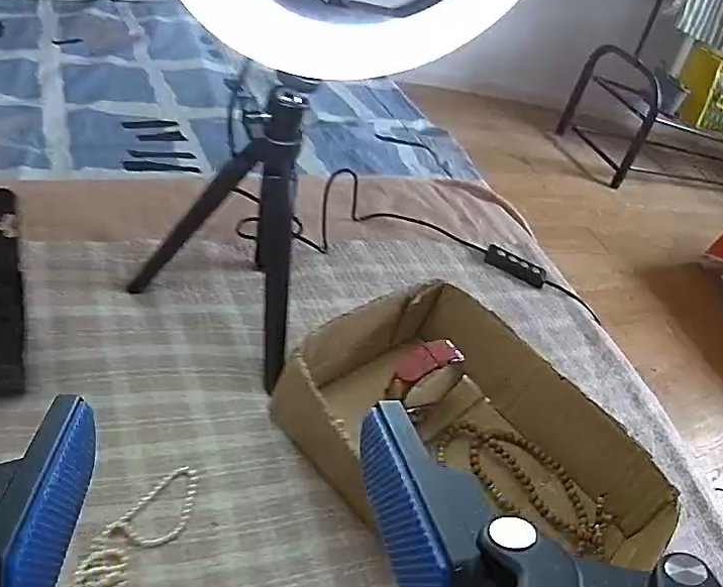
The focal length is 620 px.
- measured distance the surface at 178,76 to the surface at 163,37: 145mm
- camera depth of the surface at 10,69: 666mm
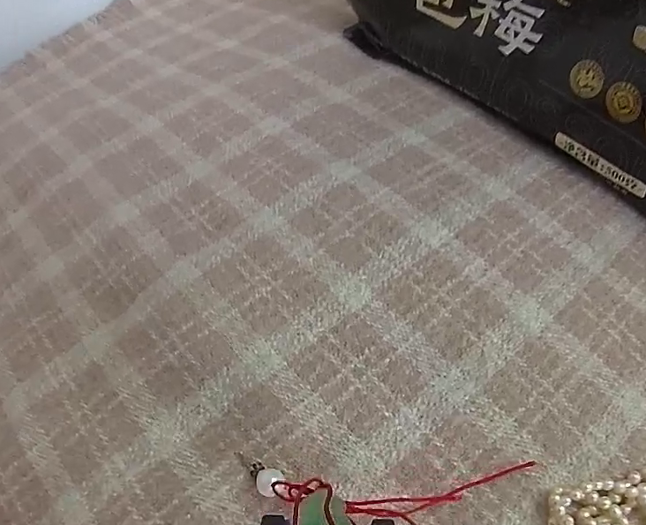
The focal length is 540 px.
- measured distance the surface at 89,518 to the surface at 634,446: 178mm
- camera depth of the surface at 390,365: 173mm
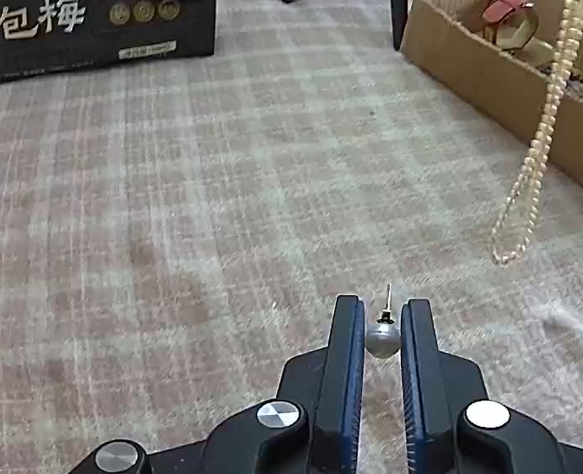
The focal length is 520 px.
- measured distance the surface at 372,47 to the surface at 558,250: 247mm
- camera depth of the surface at 82,26: 362mm
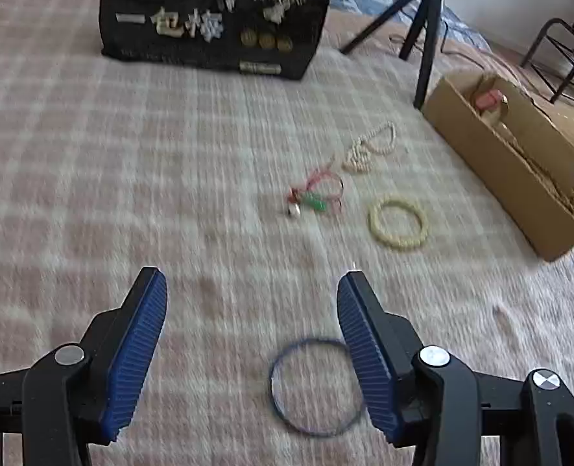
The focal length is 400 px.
- measured distance the surface at 307,114 to the surface at 202,219: 183mm
- camera depth of the surface at 17,367: 193mm
